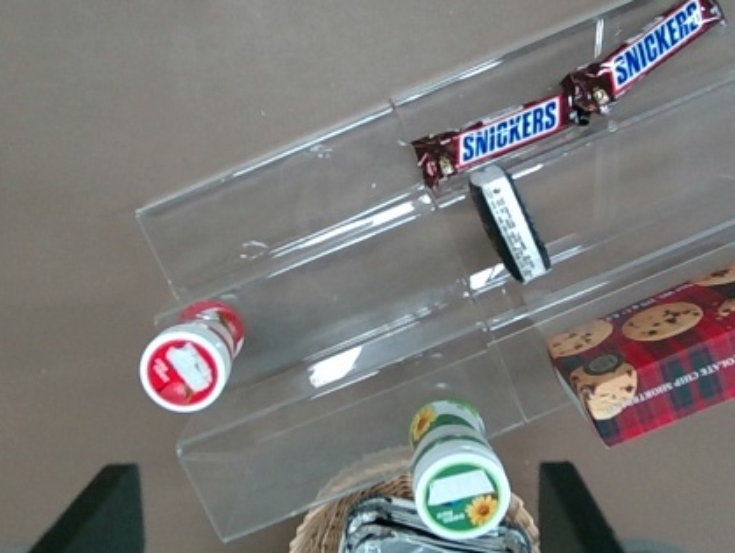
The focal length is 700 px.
**Question:** Depth reading at the point at 651,350? No need to be exact. Spell it out.
**Answer:** Thirty-eight centimetres.

**Question:** From this vantage point, how far off is the point at 35,241? No need to be exact. Spell it out.
**Answer:** Fifty-eight centimetres.

**Question:** I'd like the distance from the camera to the point at 679,295. No need to be exact. Spell it out.
**Answer:** Forty-two centimetres.

**Question:** Please give distance of the point at 523,304 from the point at 35,241. No need to be exact. Spell it out.
**Answer:** Forty centimetres.

**Question:** How far does the camera sit from the point at 723,51? No need to be exact. Spell it out.
**Answer:** Fifty-five centimetres.

